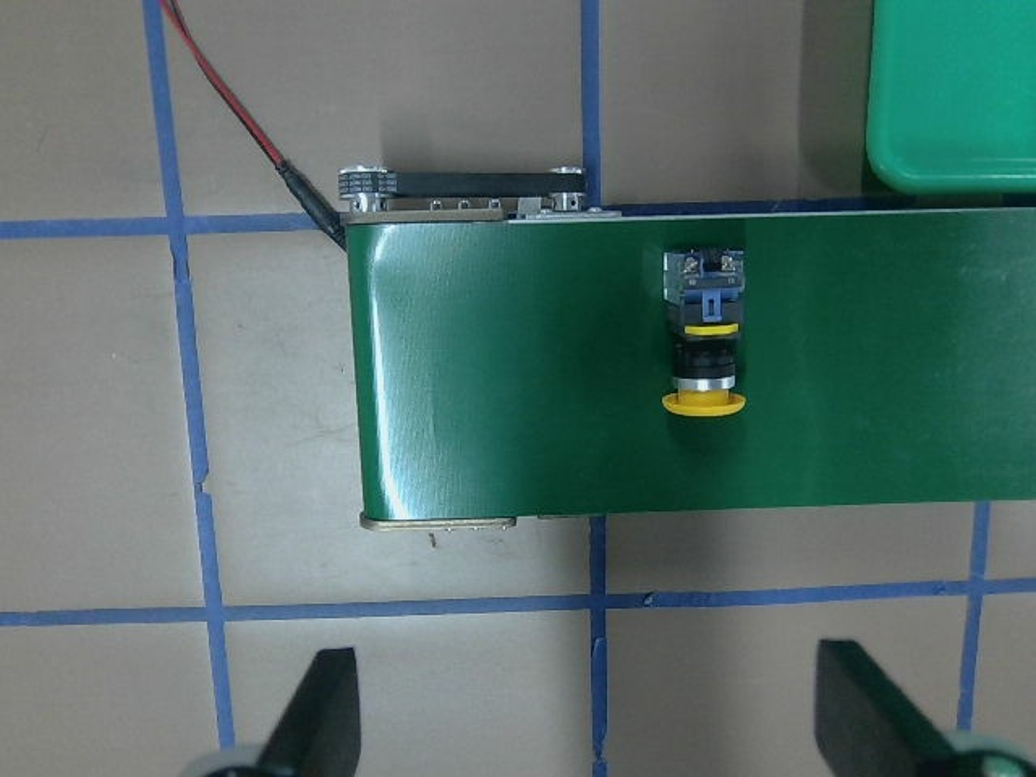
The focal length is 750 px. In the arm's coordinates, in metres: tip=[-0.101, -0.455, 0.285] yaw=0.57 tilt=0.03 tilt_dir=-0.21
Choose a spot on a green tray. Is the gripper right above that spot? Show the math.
Green tray: at (951, 120)
Where the gripper would land: (540, 447)
Offset right in the image ≈ 0.236 m
Offset up in the image ≈ 0.167 m
Image right, in the arm's axes = (cos(yaw), sin(yaw)) = (cos(0.57), sin(0.57)) = (0.842, 0.540)
Image up, in the arm's axes = (-sin(yaw), cos(yaw)) = (-0.540, 0.842)
Move = offset right × image right + offset up × image up = 0.236 × (0.842, 0.540) + 0.167 × (-0.540, 0.842) = (0.109, 0.268) m
Target = tip + move = (-0.101, -0.455) + (0.109, 0.268) = (0.008, -0.187) m
Distance to move = √(0.109² + 0.268²) = 0.289 m
Lined up (within 0.02 m)? 0.289 ≥ 0.02, so no
